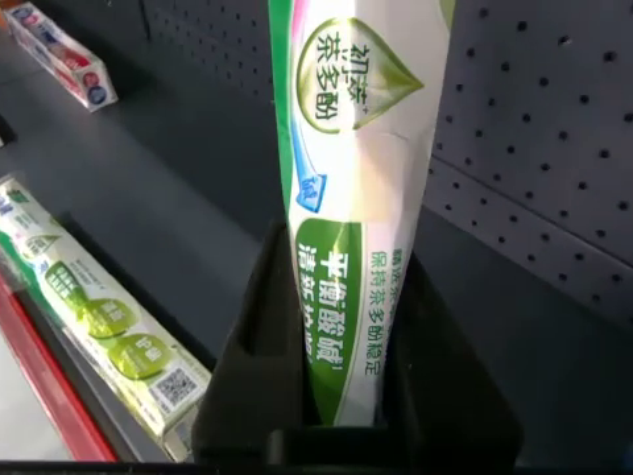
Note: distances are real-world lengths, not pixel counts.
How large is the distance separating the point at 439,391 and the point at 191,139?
16.79 inches

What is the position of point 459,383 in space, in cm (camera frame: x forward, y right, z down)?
(7.5, 2.5, 2.5)

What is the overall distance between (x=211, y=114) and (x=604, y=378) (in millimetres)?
431

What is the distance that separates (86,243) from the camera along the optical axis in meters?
0.346

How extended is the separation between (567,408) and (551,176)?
150 millimetres

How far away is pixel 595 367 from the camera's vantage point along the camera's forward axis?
11.41 inches

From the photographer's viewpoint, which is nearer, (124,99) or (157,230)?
(157,230)

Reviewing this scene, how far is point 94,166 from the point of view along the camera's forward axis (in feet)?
1.371

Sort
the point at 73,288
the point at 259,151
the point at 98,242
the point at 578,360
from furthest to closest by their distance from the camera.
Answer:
the point at 259,151 > the point at 98,242 > the point at 578,360 > the point at 73,288

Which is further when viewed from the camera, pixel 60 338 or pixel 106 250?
pixel 106 250

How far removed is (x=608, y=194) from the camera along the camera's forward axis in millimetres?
269

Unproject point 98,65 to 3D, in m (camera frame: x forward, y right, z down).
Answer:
(0.447, -0.236, -0.186)

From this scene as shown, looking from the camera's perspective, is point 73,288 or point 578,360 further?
point 578,360

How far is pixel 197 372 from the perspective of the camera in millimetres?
218

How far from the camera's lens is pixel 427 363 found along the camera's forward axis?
0.079m

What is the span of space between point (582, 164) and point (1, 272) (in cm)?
41.2

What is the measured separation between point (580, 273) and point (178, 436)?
28.6 cm

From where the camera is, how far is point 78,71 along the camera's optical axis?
0.437 m

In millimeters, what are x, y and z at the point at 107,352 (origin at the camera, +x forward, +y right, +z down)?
(217, -109, 60)

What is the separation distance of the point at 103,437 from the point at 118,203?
21.3 centimetres

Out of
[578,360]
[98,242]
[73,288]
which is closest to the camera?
[73,288]

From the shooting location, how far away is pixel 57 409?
0.868 feet

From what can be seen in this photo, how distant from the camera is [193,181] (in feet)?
1.333
